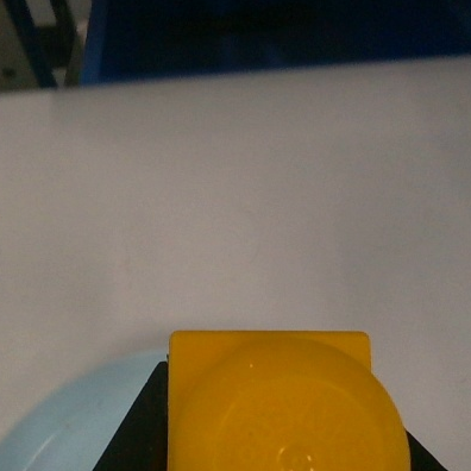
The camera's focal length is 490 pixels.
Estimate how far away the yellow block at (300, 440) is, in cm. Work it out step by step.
Actual size ≈ 3.2 cm
Endpoints: (168, 440), (407, 440)
Size in the image = 407 − 168 = 239 px
Distance = focal length × actual size ÷ size in the image = 490 × 3.2 ÷ 239 = 6.6 cm
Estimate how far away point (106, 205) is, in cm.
27.3
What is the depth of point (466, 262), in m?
0.25
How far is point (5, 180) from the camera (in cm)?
28.4
